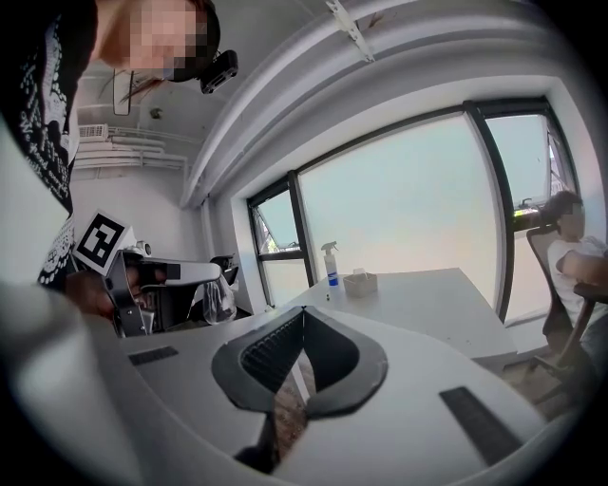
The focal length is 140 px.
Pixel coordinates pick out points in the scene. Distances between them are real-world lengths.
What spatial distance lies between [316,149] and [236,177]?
1.137 metres

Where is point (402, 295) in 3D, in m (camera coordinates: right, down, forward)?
(0.397, 0.225, 0.491)

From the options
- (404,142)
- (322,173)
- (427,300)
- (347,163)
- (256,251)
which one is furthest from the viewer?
(256,251)

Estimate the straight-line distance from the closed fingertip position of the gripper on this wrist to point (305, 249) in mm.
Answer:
1349

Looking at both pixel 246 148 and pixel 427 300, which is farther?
pixel 246 148

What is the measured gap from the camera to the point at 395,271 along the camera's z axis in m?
1.017

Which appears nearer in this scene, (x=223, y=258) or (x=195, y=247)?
(x=223, y=258)

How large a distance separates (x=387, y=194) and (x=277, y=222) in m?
1.321

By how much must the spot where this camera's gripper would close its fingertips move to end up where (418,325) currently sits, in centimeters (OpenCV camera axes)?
(33.6, 19.2, 20.5)

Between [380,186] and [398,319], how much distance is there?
96.7cm

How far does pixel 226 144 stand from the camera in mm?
1108

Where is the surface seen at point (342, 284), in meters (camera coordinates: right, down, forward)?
(0.218, 0.250, 0.775)

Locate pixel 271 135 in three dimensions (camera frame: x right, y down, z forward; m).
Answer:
(-0.288, -0.933, 1.099)

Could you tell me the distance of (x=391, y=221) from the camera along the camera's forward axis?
0.991m

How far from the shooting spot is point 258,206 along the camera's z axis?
201.1 centimetres

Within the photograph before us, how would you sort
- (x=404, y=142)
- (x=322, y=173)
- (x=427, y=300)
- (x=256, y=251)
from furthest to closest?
(x=256, y=251), (x=322, y=173), (x=404, y=142), (x=427, y=300)

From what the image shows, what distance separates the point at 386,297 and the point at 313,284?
99.5cm

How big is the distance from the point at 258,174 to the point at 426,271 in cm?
157.2

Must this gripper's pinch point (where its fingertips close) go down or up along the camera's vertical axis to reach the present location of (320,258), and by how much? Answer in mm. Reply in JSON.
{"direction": "down", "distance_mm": 140}

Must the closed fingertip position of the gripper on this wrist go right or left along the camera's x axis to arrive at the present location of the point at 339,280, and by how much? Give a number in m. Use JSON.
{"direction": "right", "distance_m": 0.229}

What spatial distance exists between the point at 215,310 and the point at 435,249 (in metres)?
2.015

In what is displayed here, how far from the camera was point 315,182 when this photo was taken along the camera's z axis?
4.490 feet

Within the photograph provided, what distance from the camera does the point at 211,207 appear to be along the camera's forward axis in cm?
223.9

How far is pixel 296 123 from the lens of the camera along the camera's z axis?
98.5 centimetres

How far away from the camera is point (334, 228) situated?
1.314 meters

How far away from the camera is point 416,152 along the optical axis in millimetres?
783

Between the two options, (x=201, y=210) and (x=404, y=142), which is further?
(x=201, y=210)
